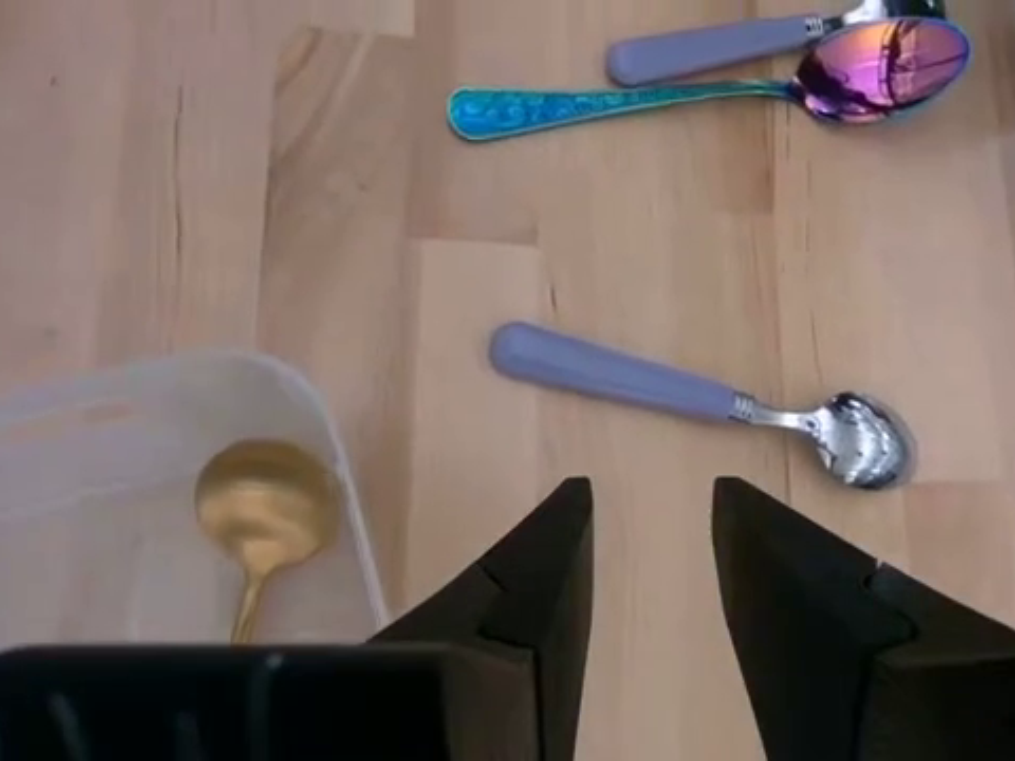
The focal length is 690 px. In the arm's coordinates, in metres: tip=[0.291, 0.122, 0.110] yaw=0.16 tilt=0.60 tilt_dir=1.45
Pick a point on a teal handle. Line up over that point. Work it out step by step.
Teal handle: pixel (772, 87)
Where the gripper would land: (559, 517)
Error right in the image ≈ 0.084 m
Error up in the image ≈ 0.170 m
Image right, in the arm's axes = (cos(yaw), sin(yaw)) = (cos(0.16), sin(0.16)) = (0.987, 0.159)
Image up, in the arm's axes = (-sin(yaw), cos(yaw)) = (-0.159, 0.987)
Move = error right · image right + error up · image up = 0.084 · (0.987, 0.159) + 0.170 · (-0.159, 0.987) = (0.056, 0.181) m
Target = tip + move = (0.291, 0.122) + (0.056, 0.181) = (0.347, 0.303) m
Length of the move = √(0.056² + 0.181²) = 0.189 m
Lined up to begin with (within 0.02 m)? 0.189 ≥ 0.02, so no
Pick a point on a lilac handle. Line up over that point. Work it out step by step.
Lilac handle: pixel (698, 402)
Where the gripper would land: (559, 517)
Error right in the image ≈ 0.048 m
Error up in the image ≈ 0.040 m
Image right, in the arm's axes = (cos(yaw), sin(yaw)) = (cos(0.16), sin(0.16)) = (0.987, 0.159)
Image up, in the arm's axes = (-sin(yaw), cos(yaw)) = (-0.159, 0.987)
Move = error right · image right + error up · image up = 0.048 · (0.987, 0.159) + 0.040 · (-0.159, 0.987) = (0.041, 0.047) m
Target = tip + move = (0.291, 0.122) + (0.041, 0.047) = (0.332, 0.169) m
Length of the move = √(0.041² + 0.047²) = 0.062 m
Lined up to begin with (within 0.02 m)? 0.062 ≥ 0.02, so no
